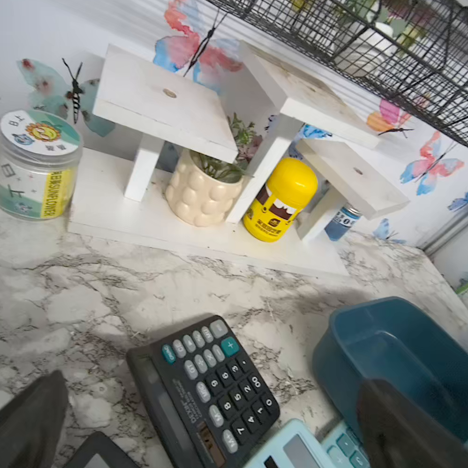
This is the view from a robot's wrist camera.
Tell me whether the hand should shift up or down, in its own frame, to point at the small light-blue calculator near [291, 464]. Move down.
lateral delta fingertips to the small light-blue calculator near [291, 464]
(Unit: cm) It's 7.6 centimeters right.
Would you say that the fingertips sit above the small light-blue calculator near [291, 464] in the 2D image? Yes.
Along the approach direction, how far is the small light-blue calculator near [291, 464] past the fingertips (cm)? Estimated 10.1 centimeters.
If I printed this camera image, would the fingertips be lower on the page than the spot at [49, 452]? No.
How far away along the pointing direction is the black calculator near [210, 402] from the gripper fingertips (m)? Roughly 0.127 meters.
